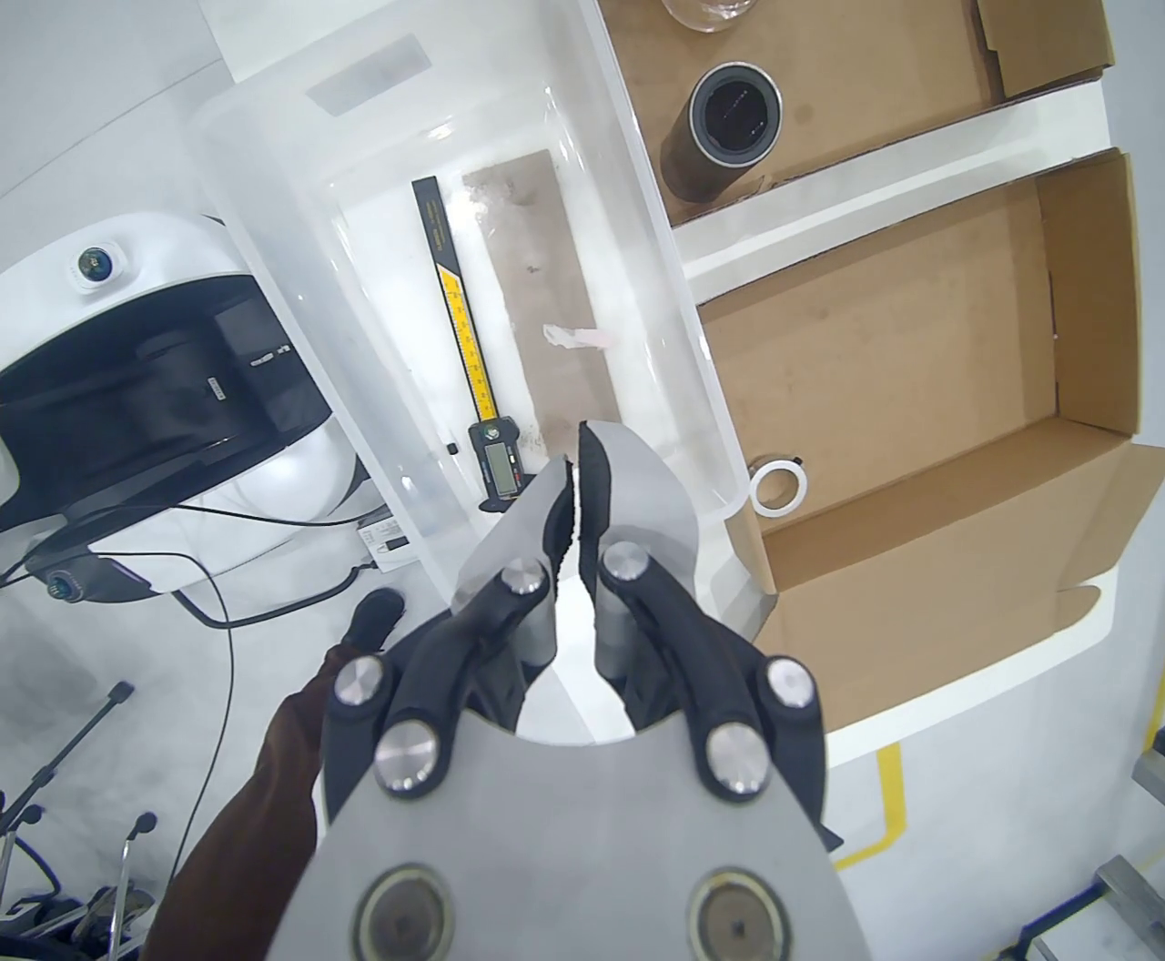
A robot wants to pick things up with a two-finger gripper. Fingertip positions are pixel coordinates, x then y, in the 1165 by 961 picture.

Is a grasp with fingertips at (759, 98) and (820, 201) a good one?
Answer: No

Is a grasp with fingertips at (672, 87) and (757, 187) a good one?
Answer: Yes

